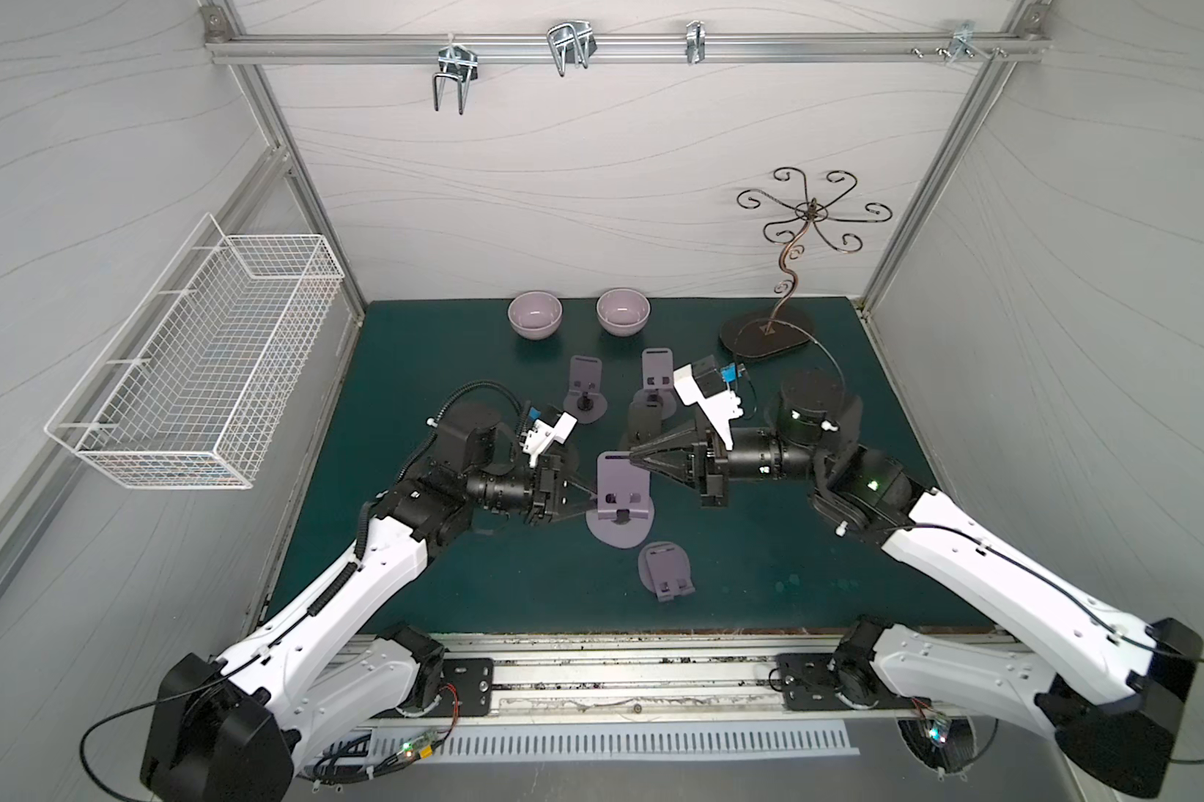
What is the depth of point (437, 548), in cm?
56.7
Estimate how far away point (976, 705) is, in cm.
54.2
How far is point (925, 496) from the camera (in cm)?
49.5
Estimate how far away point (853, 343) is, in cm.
118.9
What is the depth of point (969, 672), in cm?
54.3
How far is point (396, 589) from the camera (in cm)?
53.0
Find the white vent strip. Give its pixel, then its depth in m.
(618, 739), 0.716 m
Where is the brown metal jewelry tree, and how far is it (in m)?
(749, 335), 1.169 m
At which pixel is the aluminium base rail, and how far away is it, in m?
(547, 680), 0.766 m
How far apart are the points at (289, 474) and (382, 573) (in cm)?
61.1
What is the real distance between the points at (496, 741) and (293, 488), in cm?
58.5
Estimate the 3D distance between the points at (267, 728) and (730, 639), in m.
0.64
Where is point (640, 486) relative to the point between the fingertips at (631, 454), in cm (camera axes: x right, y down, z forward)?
1.2, 3.9, 1.2
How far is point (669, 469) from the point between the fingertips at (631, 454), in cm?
4.5
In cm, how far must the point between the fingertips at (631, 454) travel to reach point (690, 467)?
6.6
